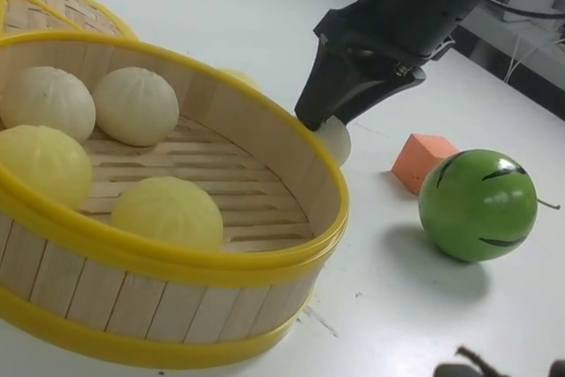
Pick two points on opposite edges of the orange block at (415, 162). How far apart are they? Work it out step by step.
Physical size ≈ 4.6 cm
Edges: (399, 180), (440, 136)
Size in pixels = √((440 - 399)² + (180 - 136)²) = 60 px
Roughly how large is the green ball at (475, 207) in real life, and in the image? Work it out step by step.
Physical size ≈ 7.4 cm
Edges: (437, 246), (519, 164)
Size in pixels = √((519 - 437)² + (246 - 164)²) = 116 px
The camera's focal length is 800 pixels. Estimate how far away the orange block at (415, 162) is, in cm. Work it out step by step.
Distance from the camera = focal length · physical size / size in pixels = 800 · 4.6 / 60 = 61.3 cm
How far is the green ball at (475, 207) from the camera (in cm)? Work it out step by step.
Distance from the camera = focal length · physical size / size in pixels = 800 · 7.4 / 116 = 51.0 cm
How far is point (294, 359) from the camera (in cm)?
41.2
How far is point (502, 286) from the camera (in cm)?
55.4
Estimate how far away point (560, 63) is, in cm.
133.4
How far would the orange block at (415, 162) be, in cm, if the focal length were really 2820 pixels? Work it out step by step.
Distance from the camera = focal length · physical size / size in pixels = 2820 · 4.6 / 60 = 216.2 cm
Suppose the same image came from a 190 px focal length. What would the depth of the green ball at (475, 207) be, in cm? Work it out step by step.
Distance from the camera = focal length · physical size / size in pixels = 190 · 7.4 / 116 = 12.1 cm
